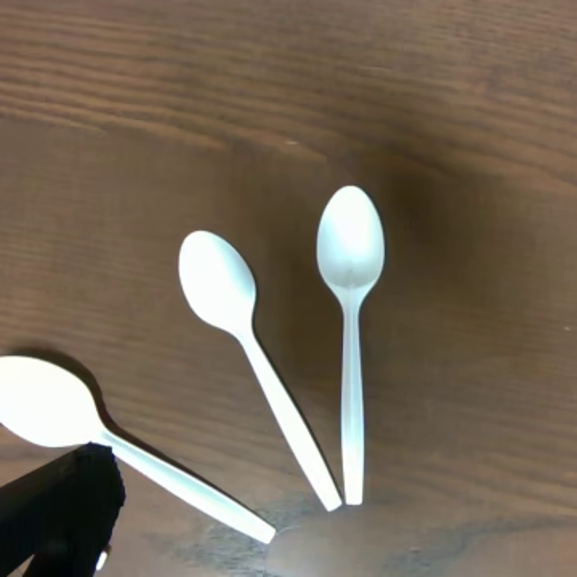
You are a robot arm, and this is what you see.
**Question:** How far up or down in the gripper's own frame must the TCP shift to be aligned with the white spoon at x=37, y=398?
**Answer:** Down: 9.5cm

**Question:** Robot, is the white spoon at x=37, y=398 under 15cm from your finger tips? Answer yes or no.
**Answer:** No

